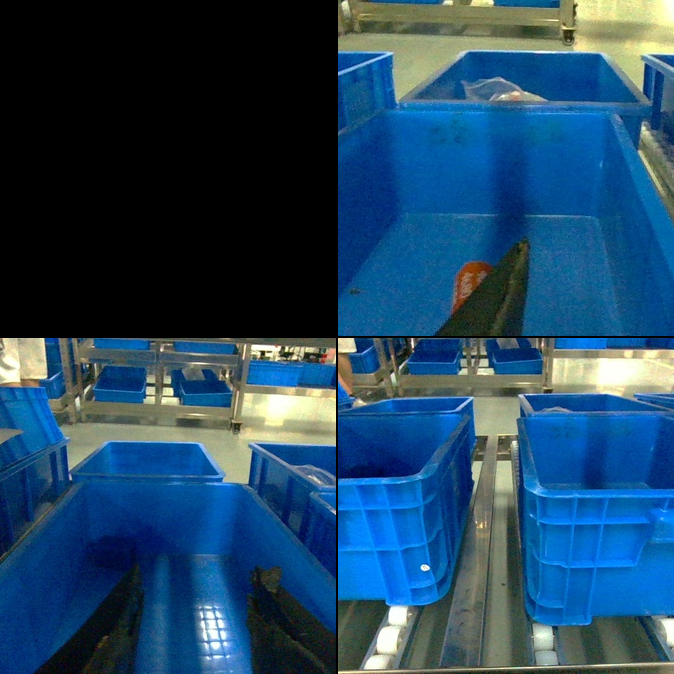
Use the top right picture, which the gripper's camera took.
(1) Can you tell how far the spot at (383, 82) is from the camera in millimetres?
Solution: 952mm, roughly.
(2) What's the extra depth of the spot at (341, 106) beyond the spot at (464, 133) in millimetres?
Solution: The spot at (341, 106) is 230mm farther back.
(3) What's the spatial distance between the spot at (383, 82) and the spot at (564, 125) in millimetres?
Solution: approx 577mm
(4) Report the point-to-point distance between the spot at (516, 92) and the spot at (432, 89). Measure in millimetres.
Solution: The distance is about 162mm.
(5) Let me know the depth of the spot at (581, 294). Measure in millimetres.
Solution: The depth is 425mm.
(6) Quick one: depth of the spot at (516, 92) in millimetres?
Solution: 764mm from the camera.
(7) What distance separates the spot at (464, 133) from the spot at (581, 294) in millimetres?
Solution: My estimate is 256mm.
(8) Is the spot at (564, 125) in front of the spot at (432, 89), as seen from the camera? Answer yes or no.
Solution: Yes.
